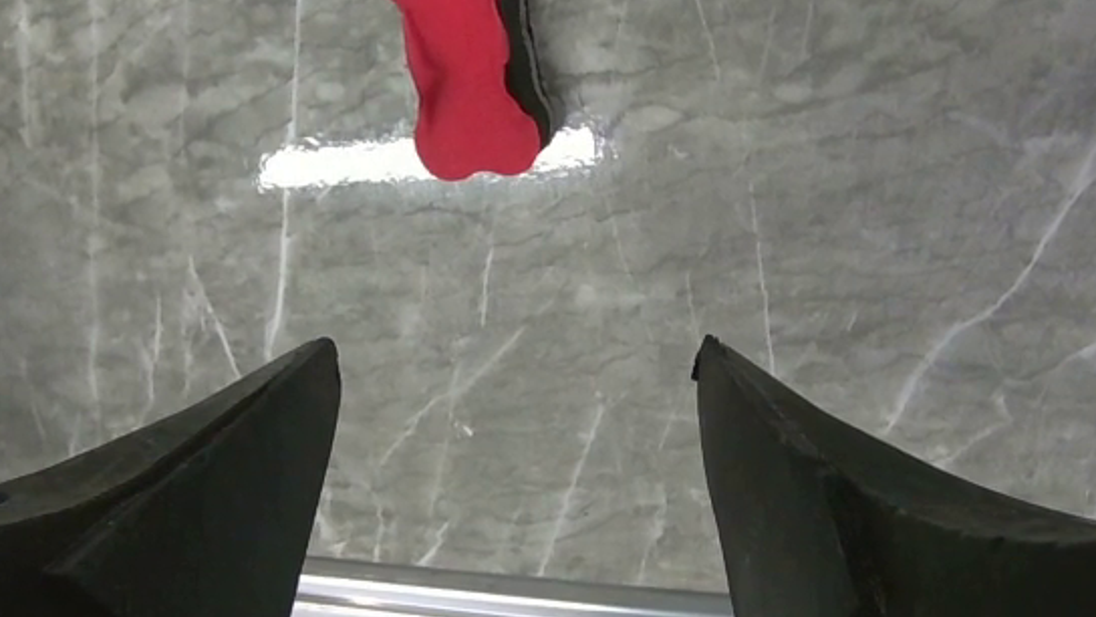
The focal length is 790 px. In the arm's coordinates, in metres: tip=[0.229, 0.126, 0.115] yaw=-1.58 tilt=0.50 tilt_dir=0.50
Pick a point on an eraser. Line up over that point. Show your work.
Eraser: pixel (466, 45)
Spot straight below the gripper: (619, 173)
Offset right in the picture ~ -0.039 m
Offset up in the picture ~ 0.041 m
Picture right, in the arm's axes = (cos(yaw), sin(yaw)) = (cos(-1.58), sin(-1.58)) = (-0.009, -1.000)
Picture up, in the arm's axes = (-sin(yaw), cos(yaw)) = (1.000, -0.009)
Move = offset right * picture right + offset up * picture up = -0.039 * (-0.009, -1.000) + 0.041 * (1.000, -0.009) = (0.041, 0.039) m
New position = tip + move = (0.229, 0.126) + (0.041, 0.039) = (0.270, 0.165) m
Length of the move = sqrt(0.041**2 + 0.039**2) = 0.057 m
Lined up already (within 0.02 m)? 0.057 >= 0.02, so no
